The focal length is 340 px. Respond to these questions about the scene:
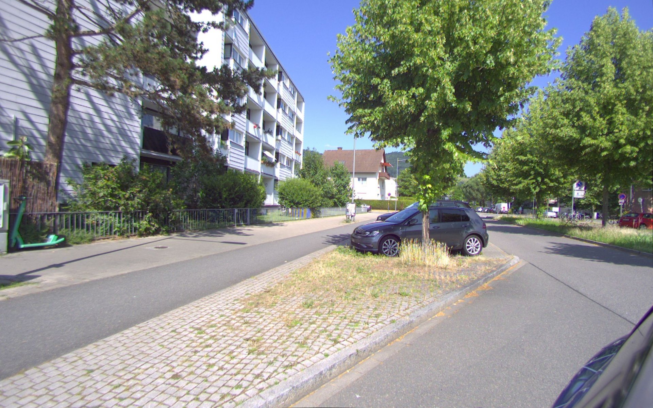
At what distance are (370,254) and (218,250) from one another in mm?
3983

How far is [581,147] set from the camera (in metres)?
15.9

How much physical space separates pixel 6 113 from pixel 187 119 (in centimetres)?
696

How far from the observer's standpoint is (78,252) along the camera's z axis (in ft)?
24.3

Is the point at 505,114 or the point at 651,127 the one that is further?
the point at 651,127

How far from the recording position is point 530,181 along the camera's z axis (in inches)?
989

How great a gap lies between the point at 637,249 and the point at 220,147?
20.2 m

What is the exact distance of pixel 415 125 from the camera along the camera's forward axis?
7.37 m

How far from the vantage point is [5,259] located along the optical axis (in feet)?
20.8

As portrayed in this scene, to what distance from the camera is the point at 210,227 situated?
45.5 ft

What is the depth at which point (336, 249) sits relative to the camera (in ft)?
32.1

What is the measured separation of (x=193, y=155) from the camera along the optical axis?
46.9 ft

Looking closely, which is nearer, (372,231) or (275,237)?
(372,231)

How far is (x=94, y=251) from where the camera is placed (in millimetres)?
7646

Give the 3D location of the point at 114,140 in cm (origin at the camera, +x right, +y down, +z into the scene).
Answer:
(-965, -266, 1567)

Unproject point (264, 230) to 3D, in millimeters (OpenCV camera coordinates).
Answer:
(-2496, 1239, 14551)

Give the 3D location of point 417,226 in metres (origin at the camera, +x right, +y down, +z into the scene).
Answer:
(2.74, 0.75, 9.73)

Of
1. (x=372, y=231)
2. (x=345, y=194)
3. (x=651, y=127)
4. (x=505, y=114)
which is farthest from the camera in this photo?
(x=345, y=194)

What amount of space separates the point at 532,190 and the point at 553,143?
11227mm

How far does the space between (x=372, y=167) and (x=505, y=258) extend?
177ft

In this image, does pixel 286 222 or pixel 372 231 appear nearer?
pixel 372 231

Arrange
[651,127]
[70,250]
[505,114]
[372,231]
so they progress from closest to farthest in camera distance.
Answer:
[505,114]
[70,250]
[372,231]
[651,127]

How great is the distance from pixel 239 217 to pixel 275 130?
17371 mm
